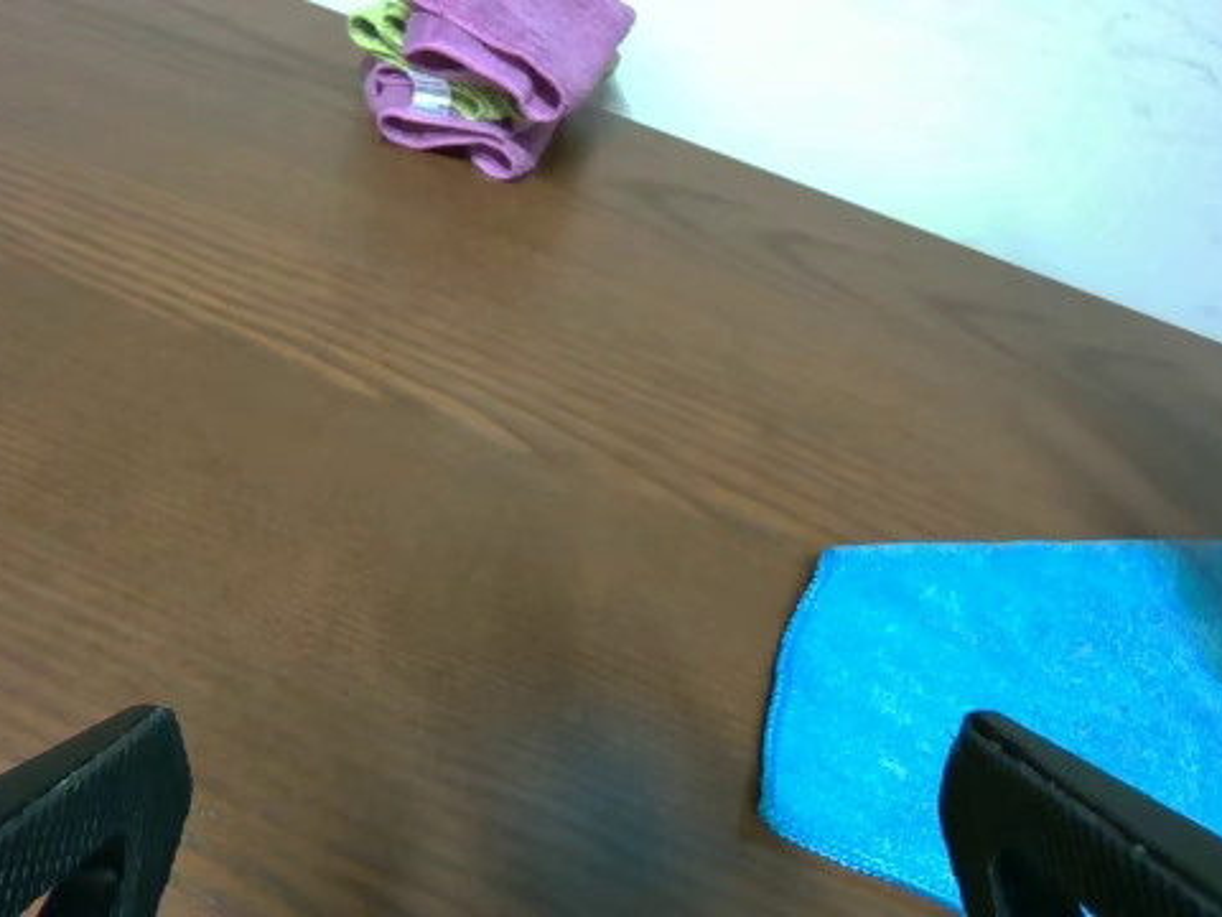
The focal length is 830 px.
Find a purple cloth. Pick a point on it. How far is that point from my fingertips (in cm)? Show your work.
Where the fingertips would meet: at (551, 752), depth ≈ 9.5 cm
Purple cloth: at (538, 47), depth ≈ 41.6 cm
Forward = object depth - fingertip depth = 41.6 - 9.5 = 32.1 cm
Right of the fingertips ≈ -1.0 cm
Down from the fingertips ≈ -24.2 cm
Distance = √(forward² + right² + down²) = √(32.1² + (-1.0)² + (-24.2)²) = 40.2 cm
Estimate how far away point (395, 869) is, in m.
0.210
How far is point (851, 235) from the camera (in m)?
0.548
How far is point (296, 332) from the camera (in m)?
0.338
